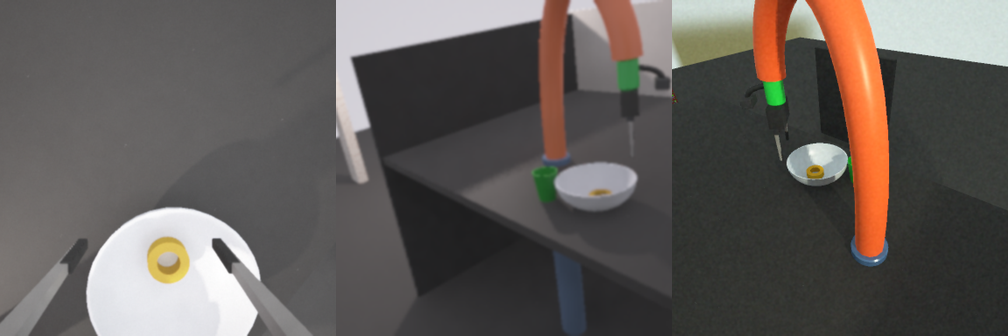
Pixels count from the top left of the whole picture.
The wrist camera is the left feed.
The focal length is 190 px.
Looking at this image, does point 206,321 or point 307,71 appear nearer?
point 206,321

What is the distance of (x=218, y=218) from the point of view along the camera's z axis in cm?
28.5

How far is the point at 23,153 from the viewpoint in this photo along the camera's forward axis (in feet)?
0.793

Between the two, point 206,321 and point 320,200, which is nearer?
point 206,321

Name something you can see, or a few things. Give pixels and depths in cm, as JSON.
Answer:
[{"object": "bowl", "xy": [180, 303], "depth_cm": 27.6}]

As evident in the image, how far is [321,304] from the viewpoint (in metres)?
1.140

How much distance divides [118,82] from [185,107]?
0.098 m

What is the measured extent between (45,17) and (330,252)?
151.1cm

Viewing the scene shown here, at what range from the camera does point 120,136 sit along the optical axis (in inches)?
10.14

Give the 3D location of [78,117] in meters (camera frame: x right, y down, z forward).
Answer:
(-0.124, -0.069, 0.248)

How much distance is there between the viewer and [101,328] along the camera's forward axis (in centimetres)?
21.2

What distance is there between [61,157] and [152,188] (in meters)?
0.134

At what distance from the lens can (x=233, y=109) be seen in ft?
0.903

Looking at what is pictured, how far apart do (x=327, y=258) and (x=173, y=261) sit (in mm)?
1252

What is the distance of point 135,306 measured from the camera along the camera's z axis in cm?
26.0

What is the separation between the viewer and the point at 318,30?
0.283m

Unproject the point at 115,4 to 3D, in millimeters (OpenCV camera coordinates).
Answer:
(-71, -216, 244)
